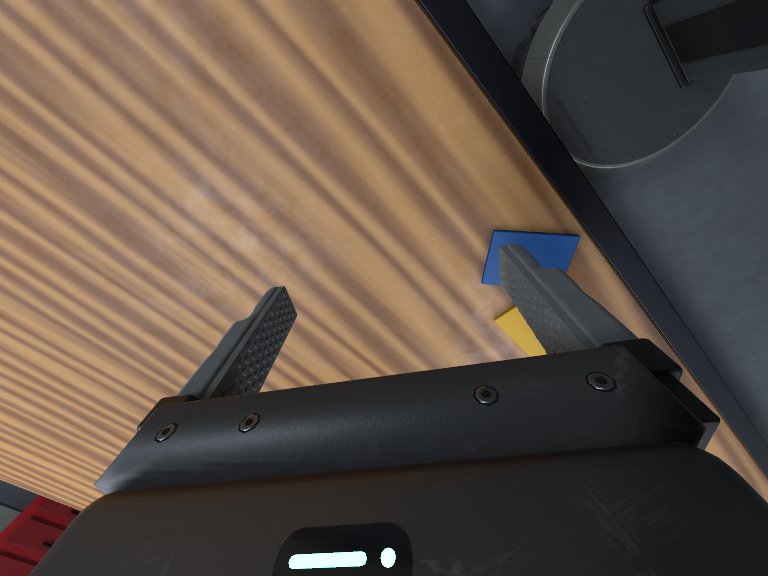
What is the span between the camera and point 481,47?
0.918 ft

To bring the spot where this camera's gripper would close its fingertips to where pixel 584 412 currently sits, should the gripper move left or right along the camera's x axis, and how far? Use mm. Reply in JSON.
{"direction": "right", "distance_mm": 31}

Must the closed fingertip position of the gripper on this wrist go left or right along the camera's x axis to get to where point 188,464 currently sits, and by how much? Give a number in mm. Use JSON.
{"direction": "left", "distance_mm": 42}

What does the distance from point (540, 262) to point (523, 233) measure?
51mm

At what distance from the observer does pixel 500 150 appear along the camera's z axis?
33.6 centimetres

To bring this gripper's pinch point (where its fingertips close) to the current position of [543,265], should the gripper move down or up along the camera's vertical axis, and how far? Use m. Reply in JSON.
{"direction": "up", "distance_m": 0.028}

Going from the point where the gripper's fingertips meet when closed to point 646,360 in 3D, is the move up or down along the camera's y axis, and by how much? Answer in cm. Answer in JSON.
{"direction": "down", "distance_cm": 2.0}

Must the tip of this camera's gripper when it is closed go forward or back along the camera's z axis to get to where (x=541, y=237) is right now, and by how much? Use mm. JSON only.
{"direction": "forward", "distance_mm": 222}

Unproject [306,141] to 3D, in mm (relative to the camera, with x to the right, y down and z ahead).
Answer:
(-93, -176, 347)

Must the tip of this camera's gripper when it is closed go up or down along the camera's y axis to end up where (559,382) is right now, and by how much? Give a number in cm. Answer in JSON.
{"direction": "down", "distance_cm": 2.1}

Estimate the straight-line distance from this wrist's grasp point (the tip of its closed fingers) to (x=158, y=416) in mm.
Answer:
106

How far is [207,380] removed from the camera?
98 millimetres

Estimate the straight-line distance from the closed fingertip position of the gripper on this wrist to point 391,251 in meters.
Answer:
0.261

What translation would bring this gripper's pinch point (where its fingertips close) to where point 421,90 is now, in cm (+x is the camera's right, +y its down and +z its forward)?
(3.7, -21.2, 16.1)

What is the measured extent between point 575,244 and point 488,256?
0.358 ft

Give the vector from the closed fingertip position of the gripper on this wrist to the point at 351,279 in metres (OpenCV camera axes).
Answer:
(-0.052, -0.010, 0.284)

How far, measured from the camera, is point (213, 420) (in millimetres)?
66

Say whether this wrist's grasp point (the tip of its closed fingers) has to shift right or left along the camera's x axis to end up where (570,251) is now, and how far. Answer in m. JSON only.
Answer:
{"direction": "right", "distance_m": 0.243}

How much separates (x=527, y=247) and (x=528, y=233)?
1.9 centimetres

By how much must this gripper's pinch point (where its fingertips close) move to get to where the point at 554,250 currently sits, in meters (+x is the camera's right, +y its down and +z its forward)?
(0.222, -0.047, 0.230)
